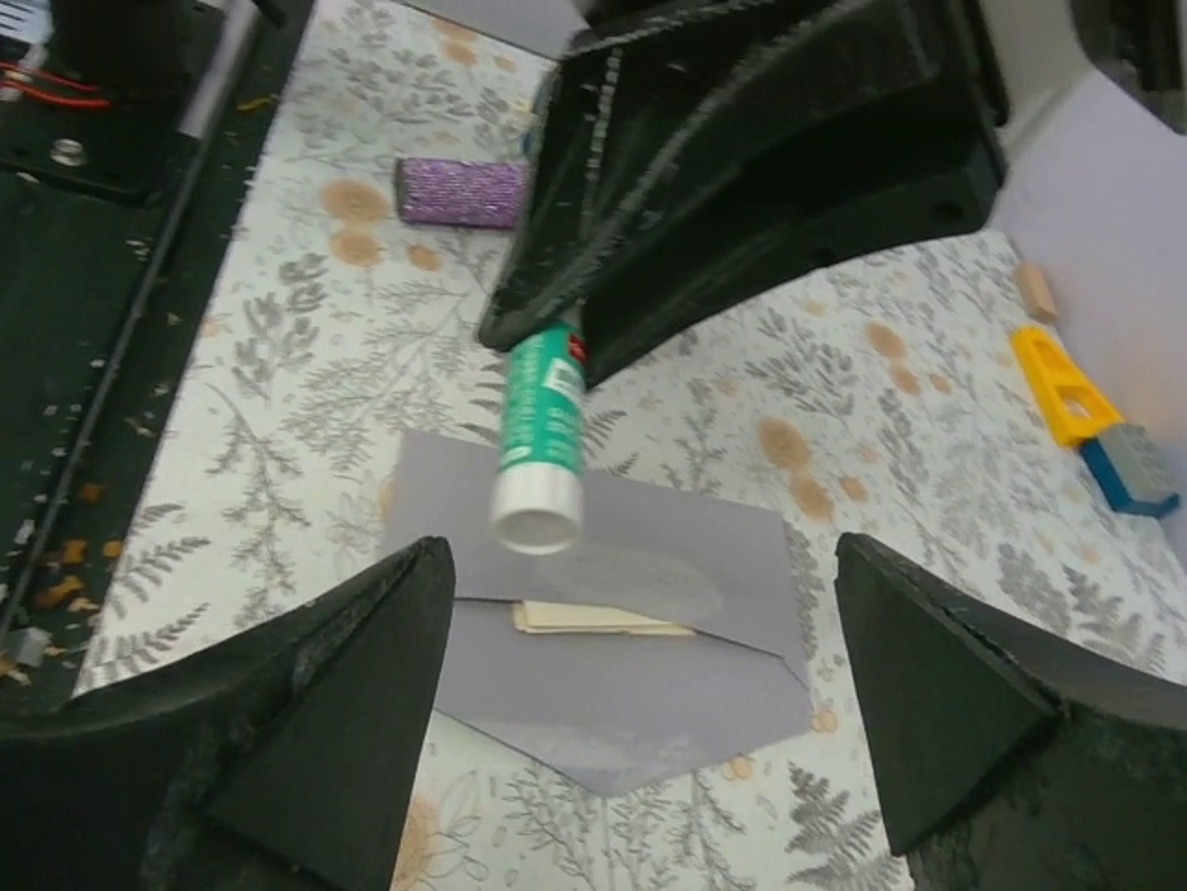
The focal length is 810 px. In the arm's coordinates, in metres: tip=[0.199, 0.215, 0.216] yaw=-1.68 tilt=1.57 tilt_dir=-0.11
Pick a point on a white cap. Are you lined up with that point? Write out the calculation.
White cap: pixel (535, 516)
Where the gripper would land if it went straight down: (421, 836)
Gap right in the picture ≈ -0.016 m (measured in the arm's xy plane; from this camera angle, the point appears right of the landing spot)
Gap up in the picture ≈ 0.016 m
Picture right, in the arm's axes = (cos(yaw), sin(yaw)) = (cos(-1.68), sin(-1.68)) = (-0.109, -0.994)
Picture up, in the arm's axes = (-sin(yaw), cos(yaw)) = (0.994, -0.109)
Move = gap right · picture right + gap up · picture up = -0.016 · (-0.109, -0.994) + 0.016 · (0.994, -0.109) = (0.018, 0.014) m
Goal = tip + move = (0.199, 0.215) + (0.018, 0.014) = (0.217, 0.229) m
Distance to move = √(0.018² + 0.014²) = 0.023 m
Lined up (within 0.02 m)? 0.023 ≥ 0.02, so no
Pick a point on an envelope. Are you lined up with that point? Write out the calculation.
Envelope: pixel (651, 695)
Where the gripper would land if it went straight down: (421, 836)
Gap right in the picture ≈ 0.095 m
Gap up in the picture ≈ 0.072 m
Picture right, in the arm's axes = (cos(yaw), sin(yaw)) = (cos(-1.68), sin(-1.68)) = (-0.109, -0.994)
Picture up, in the arm's axes = (-sin(yaw), cos(yaw)) = (0.994, -0.109)
Move = gap right · picture right + gap up · picture up = 0.095 · (-0.109, -0.994) + 0.072 · (0.994, -0.109) = (0.061, -0.102) m
Goal = tip + move = (0.199, 0.215) + (0.061, -0.102) = (0.260, 0.113) m
Distance to move = √(0.061² + (-0.102)²) = 0.119 m
Lined up (within 0.02 m)? 0.119 ≥ 0.02, so no
